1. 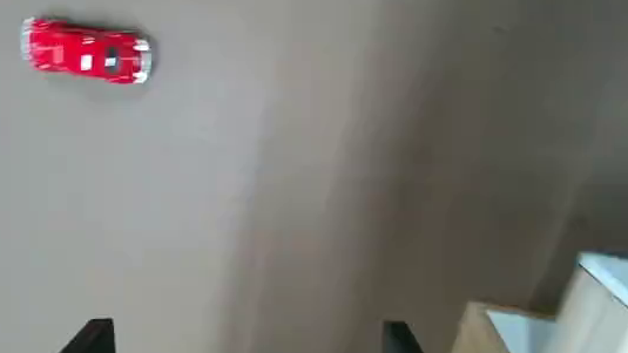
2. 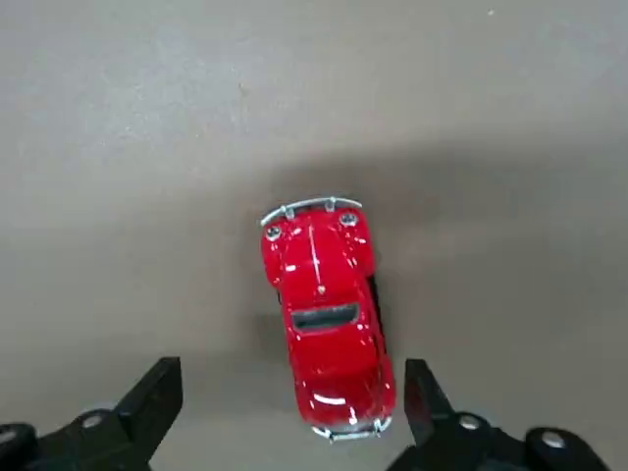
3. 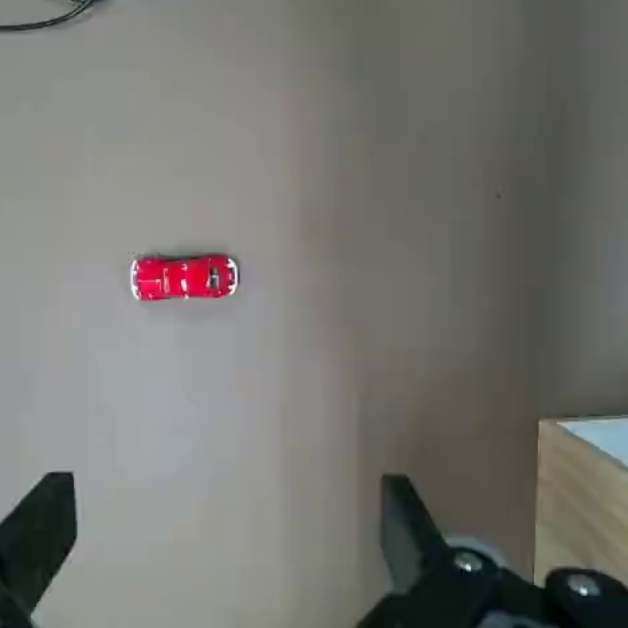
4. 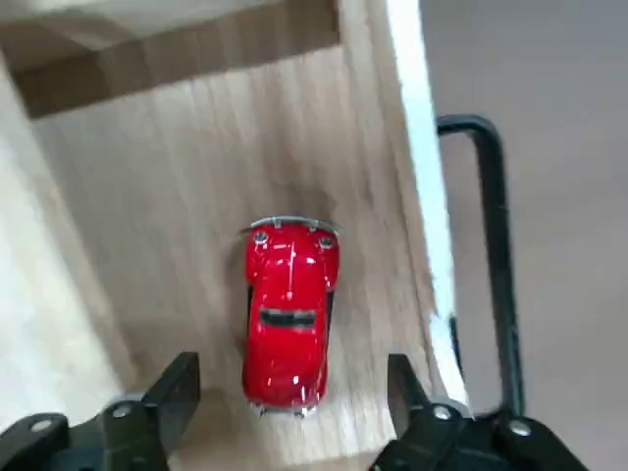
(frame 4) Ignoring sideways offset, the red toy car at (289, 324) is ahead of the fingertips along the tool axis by 0.007m.
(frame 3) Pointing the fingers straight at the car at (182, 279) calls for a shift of 0.080m left and 0.035m up.
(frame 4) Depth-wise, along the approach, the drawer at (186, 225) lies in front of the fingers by 0.043m.
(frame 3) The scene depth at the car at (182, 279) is 0.565m.
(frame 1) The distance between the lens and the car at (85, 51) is 0.391m.
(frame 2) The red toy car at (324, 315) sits 0.025m from the gripper's fingertips.
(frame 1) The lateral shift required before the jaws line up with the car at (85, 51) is 0.159m left.
